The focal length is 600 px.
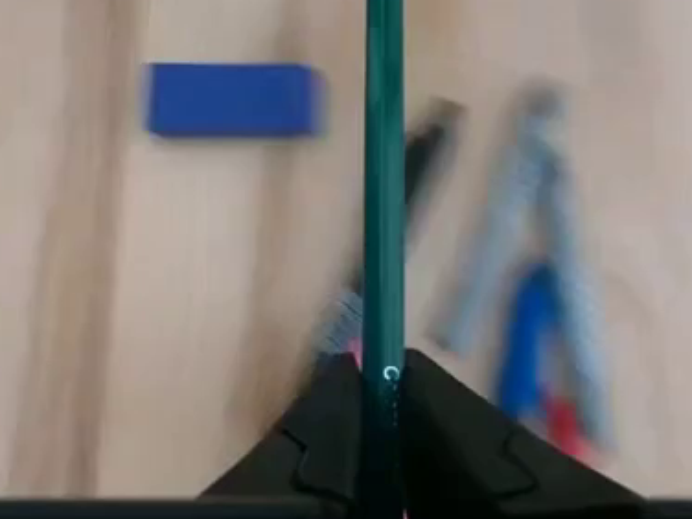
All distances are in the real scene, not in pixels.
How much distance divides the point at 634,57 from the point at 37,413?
0.203m

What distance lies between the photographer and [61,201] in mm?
163

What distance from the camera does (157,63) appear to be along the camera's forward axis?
0.170 metres

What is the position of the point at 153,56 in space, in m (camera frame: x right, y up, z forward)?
(-0.057, 0.060, 0.173)

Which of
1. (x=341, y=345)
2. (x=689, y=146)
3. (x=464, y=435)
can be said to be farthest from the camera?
(x=689, y=146)

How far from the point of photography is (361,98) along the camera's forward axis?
17.8 cm

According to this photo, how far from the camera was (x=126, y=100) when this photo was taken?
170 mm

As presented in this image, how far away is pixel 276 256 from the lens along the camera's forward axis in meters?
0.168

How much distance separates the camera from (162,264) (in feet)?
0.538

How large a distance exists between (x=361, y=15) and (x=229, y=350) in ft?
0.352

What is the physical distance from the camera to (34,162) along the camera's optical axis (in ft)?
0.539

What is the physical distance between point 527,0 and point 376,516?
0.167 meters

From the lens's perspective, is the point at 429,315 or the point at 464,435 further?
the point at 429,315

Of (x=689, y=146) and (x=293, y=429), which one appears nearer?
(x=293, y=429)

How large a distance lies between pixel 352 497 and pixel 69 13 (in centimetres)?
16.9

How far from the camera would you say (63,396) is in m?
0.155

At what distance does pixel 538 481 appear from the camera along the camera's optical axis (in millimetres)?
61

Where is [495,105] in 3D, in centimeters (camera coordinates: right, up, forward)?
(4.5, 4.6, 18.3)

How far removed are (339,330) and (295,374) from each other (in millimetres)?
17

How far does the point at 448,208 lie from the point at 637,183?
0.059 metres

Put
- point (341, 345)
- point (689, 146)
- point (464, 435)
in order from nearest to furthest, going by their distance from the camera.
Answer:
point (464, 435) → point (341, 345) → point (689, 146)

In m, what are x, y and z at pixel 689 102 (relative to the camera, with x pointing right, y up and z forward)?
(0.106, 0.048, 0.190)

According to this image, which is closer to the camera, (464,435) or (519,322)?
(464,435)
